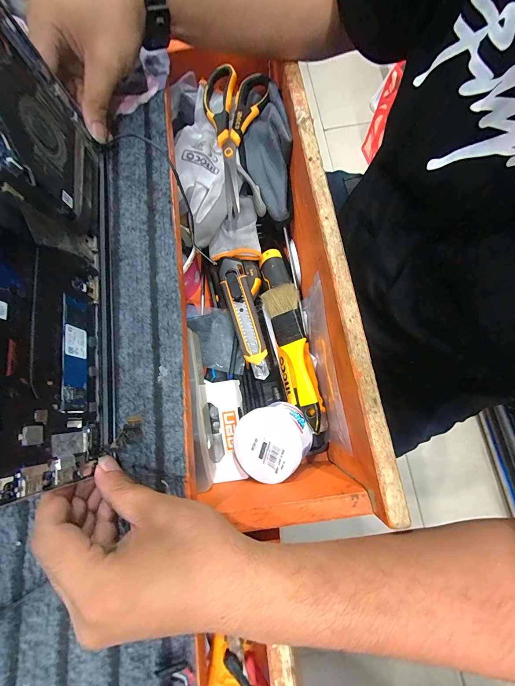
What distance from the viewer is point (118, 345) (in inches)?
9.88

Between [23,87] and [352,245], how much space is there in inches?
12.14

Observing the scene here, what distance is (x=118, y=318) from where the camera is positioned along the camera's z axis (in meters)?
0.26

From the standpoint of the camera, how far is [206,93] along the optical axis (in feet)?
1.29

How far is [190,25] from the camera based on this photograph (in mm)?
285

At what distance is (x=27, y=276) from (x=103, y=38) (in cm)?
23.3

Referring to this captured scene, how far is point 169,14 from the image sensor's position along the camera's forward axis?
0.27 metres

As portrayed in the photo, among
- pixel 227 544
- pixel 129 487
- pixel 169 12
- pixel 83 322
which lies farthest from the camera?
pixel 169 12

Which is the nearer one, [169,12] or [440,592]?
[440,592]

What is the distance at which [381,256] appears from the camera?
0.973 feet

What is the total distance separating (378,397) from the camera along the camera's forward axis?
0.24 metres

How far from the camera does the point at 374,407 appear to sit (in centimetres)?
23.5

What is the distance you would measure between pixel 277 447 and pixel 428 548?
145 millimetres

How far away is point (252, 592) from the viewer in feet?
0.53

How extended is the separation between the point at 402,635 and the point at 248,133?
509 mm

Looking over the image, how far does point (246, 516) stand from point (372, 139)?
4.589 ft

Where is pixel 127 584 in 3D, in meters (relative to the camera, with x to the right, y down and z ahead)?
(-0.064, 0.119, 0.141)

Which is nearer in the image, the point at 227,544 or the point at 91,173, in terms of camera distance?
the point at 227,544

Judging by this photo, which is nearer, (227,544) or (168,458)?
(227,544)

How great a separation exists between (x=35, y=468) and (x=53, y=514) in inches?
1.17

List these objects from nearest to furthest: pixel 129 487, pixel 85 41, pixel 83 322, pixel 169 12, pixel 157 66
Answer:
pixel 129 487 → pixel 83 322 → pixel 85 41 → pixel 169 12 → pixel 157 66

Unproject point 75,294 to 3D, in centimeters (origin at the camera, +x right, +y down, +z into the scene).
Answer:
(-13.9, -3.7, 21.8)

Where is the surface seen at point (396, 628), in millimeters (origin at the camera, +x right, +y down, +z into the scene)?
(80, 164, 164)
